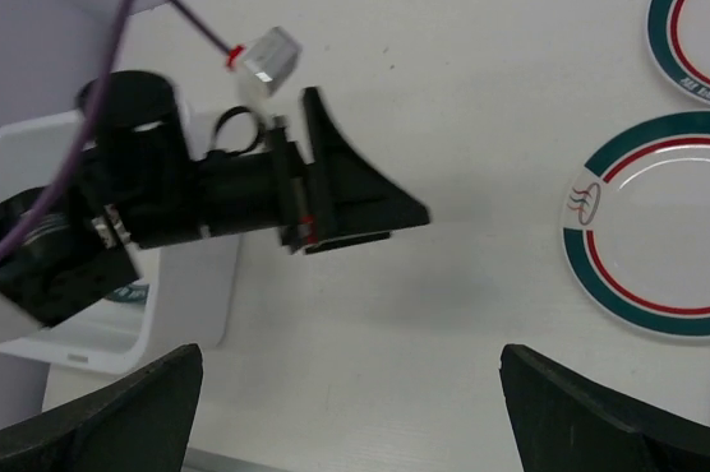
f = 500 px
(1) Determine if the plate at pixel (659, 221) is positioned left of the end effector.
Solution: No
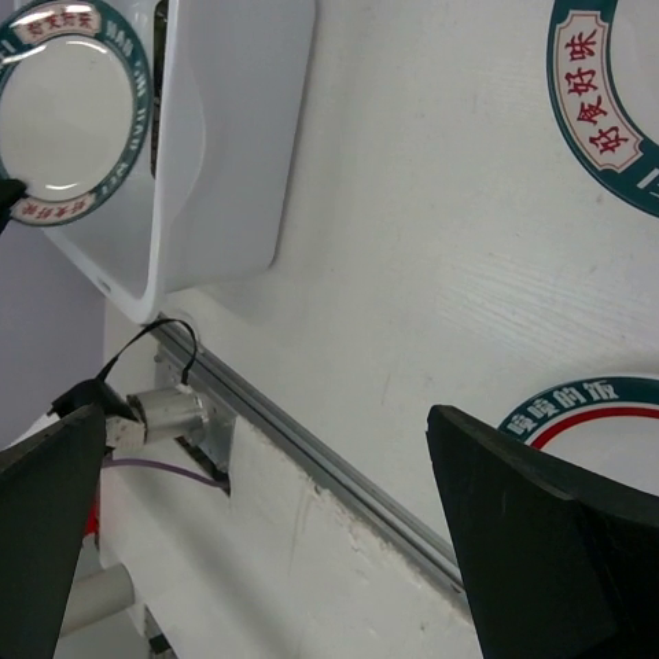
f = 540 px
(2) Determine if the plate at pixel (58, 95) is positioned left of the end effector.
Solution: Yes
